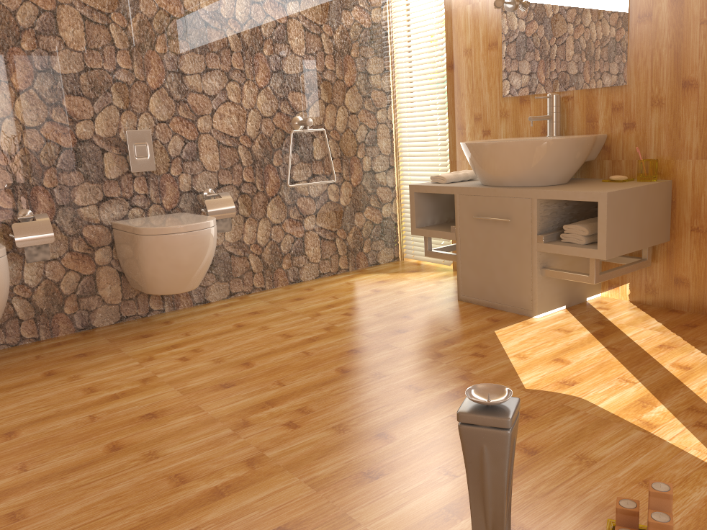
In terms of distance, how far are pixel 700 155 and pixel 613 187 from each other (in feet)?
1.30

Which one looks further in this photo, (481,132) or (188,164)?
(481,132)

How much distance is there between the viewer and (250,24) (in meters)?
3.38

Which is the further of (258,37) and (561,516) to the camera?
(258,37)

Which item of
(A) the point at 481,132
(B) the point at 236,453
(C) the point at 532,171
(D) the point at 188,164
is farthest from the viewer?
(A) the point at 481,132

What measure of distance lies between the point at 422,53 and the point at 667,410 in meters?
2.59

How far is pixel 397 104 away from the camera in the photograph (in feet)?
13.3

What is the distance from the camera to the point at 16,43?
9.01 ft

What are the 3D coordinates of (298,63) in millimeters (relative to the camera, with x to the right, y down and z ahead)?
(-309, -1133, 3585)

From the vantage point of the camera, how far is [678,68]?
2638mm

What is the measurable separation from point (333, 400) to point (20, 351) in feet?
5.22

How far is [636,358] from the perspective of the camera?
2292 mm

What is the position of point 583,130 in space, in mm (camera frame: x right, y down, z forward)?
(1094, -639, 3035)

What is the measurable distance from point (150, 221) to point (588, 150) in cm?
202

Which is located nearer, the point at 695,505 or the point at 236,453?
the point at 695,505

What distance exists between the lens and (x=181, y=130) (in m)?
3.23

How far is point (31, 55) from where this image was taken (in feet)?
9.14

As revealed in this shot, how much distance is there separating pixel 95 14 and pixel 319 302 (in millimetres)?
1723

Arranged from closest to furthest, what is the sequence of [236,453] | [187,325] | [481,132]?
1. [236,453]
2. [187,325]
3. [481,132]

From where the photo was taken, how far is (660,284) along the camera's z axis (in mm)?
2862

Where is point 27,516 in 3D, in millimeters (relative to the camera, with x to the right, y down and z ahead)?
(-788, 609, 1546)

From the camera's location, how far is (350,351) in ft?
8.39

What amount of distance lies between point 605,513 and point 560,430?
1.29 feet
